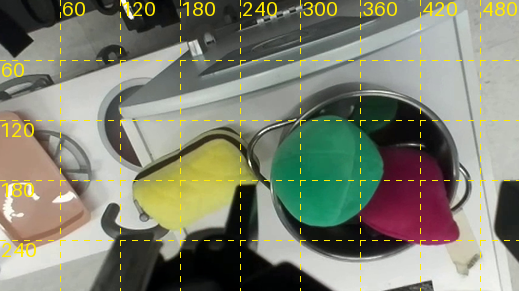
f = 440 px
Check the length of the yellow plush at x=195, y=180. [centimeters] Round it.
Roughly 9 centimetres.

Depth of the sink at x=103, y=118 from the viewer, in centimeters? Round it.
Depth: 70 centimetres.

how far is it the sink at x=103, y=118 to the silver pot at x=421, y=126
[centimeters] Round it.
57 centimetres

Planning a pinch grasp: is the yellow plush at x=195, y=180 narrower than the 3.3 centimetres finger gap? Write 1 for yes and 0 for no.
0

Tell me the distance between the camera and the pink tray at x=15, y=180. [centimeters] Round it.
It's about 70 centimetres away.

